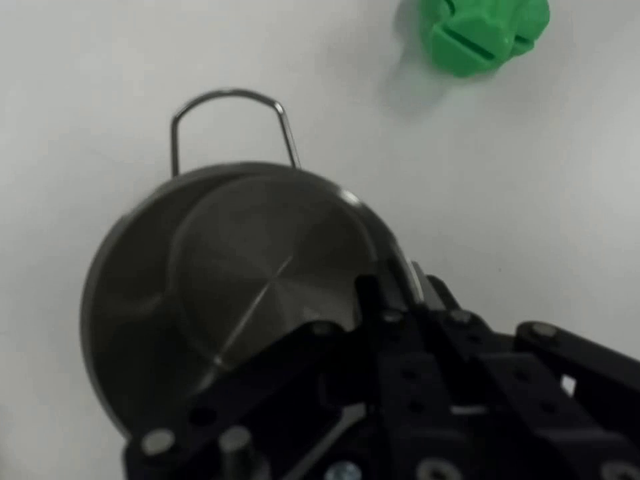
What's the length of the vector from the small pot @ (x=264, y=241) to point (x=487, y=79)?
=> Around 14.4 cm, point to point.
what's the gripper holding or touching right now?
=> Looks like the metal pot's rim
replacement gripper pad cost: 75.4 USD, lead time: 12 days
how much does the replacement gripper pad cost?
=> The replacement gripper pad costs 75.4 USD.
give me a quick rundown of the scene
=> A shiny metal pot with a wire loop handle sits on a plain white surface, seen from above. A green plastic object is partly cut off at the top of the frame. The black gripper fills the lower right and overlaps the pot's rim.
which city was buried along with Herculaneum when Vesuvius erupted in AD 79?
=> Pompeii was buried along with Herculaneum in that eruption.
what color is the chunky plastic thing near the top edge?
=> Bright green
